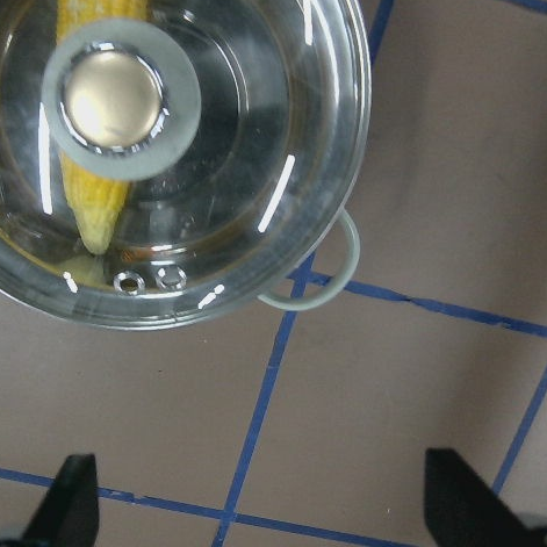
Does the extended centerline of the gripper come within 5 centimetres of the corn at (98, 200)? nope
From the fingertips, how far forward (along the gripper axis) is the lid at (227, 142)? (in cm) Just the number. 23.0
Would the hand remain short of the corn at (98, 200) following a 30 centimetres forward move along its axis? nope
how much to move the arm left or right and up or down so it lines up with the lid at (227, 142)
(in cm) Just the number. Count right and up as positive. (-0.6, +12.1)
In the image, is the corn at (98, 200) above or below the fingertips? above
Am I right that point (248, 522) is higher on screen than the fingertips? nope
